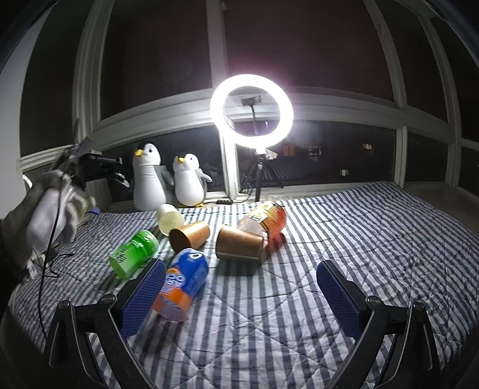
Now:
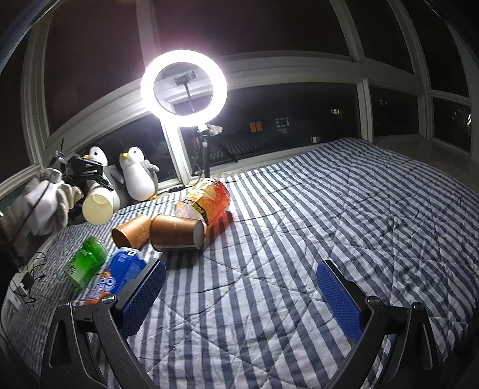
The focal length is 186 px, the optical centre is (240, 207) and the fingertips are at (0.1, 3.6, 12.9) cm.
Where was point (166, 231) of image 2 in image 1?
[235, 242]
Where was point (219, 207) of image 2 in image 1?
[278, 228]
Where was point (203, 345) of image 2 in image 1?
[266, 341]
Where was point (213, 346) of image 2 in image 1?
[274, 342]
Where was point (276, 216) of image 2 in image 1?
[323, 243]
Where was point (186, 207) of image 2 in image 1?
[253, 223]
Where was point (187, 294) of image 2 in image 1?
[249, 298]
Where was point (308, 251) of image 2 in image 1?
[349, 275]
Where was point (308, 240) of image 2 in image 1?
[348, 267]
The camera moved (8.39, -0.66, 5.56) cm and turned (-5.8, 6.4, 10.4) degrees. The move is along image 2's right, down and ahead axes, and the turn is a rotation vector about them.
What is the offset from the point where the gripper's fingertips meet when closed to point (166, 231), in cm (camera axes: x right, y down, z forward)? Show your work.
In image 1: (235, 242)
Lens distortion: too large to triangulate
Depth by eye ≈ 29.7 cm
Right of the camera ≈ -12.6 cm
Down from the camera ≈ 4.0 cm
Offset = (right, down, depth) - fingertips = (-12.6, 4.0, 29.7) - (0.1, 3.6, 12.9) = (-12.7, 0.4, 16.8) cm
Would the fingertips close on that exact spot? no
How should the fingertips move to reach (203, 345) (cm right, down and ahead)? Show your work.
In image 1: (266, 341)
Lens distortion: too large to triangulate
Depth by eye ≈ 16.6 cm
Right of the camera ≈ -4.2 cm
Down from the camera ≈ 15.8 cm
Offset = (right, down, depth) - fingertips = (-4.2, 15.8, 16.6) - (0.1, 3.6, 12.9) = (-4.3, 12.2, 3.7) cm
Would the fingertips close on that exact spot? no
